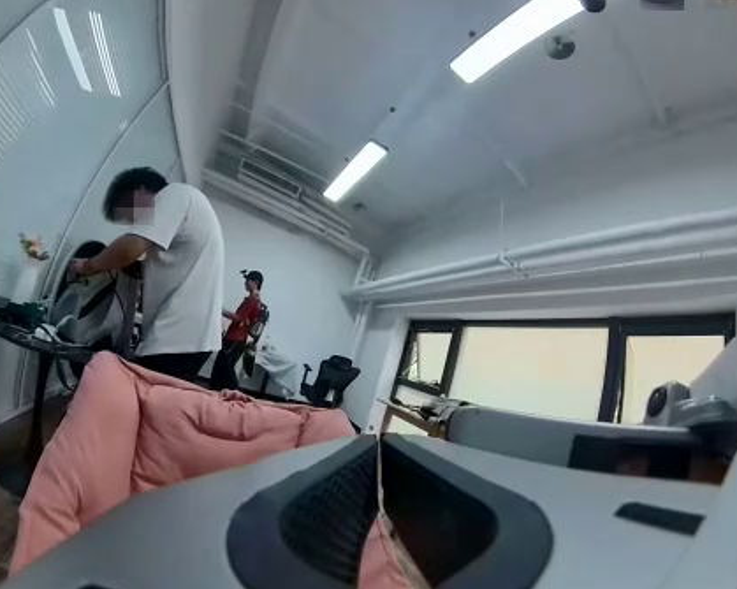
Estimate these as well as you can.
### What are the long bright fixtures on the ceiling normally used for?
Lighting the room

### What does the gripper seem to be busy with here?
Handling a pink padded fabric item

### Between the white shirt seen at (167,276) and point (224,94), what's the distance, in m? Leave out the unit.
2.75

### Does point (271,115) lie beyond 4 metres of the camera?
no

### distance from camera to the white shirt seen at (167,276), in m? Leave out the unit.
0.84

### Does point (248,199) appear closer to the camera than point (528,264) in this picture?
no

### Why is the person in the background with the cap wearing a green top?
The top that person is wearing is actually red, not green.

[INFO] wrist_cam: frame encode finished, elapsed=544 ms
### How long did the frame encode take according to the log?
The log says the frame encode took 544 ms.

